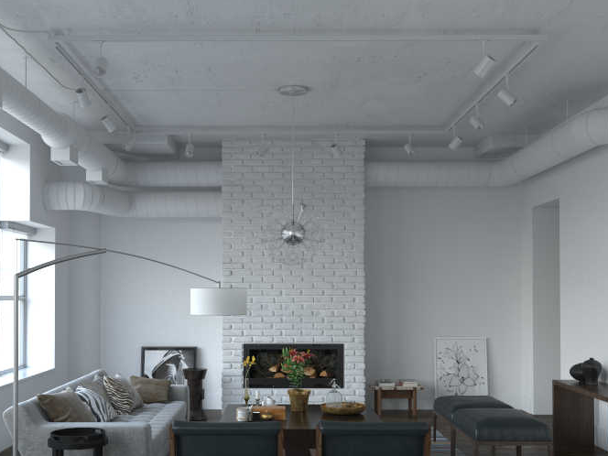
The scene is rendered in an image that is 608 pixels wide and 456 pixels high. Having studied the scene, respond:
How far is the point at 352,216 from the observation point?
9.47 m

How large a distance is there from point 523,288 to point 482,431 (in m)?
4.21

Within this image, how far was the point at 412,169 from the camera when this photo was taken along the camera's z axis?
31.6 ft

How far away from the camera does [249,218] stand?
31.0 feet

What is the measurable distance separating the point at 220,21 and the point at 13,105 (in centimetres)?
160

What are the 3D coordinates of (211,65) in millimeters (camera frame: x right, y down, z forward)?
(-735, -1279, 6467)

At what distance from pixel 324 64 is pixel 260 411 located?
9.20 feet

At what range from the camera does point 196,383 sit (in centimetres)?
899

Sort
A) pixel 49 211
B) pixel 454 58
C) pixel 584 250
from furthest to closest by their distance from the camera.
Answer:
pixel 49 211 > pixel 584 250 > pixel 454 58

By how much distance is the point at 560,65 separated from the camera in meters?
6.57

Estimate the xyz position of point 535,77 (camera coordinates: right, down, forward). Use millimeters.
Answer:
(1920, -1247, 6916)

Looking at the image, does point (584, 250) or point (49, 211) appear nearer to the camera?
point (584, 250)

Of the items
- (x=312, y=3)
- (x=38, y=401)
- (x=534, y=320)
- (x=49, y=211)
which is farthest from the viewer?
(x=534, y=320)

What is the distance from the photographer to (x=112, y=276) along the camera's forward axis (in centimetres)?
991

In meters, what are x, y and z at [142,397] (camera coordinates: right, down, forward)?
(-1.51, 1.58, 7.46)

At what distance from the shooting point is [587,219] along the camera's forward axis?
26.2 ft

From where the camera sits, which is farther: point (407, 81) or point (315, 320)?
point (315, 320)

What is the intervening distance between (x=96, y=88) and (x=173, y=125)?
1.95 meters

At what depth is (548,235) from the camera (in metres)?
9.71

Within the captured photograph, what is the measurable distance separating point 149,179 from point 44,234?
1.38m

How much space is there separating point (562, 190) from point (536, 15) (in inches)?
143

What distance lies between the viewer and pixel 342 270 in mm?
9422

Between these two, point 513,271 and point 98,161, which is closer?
point 98,161
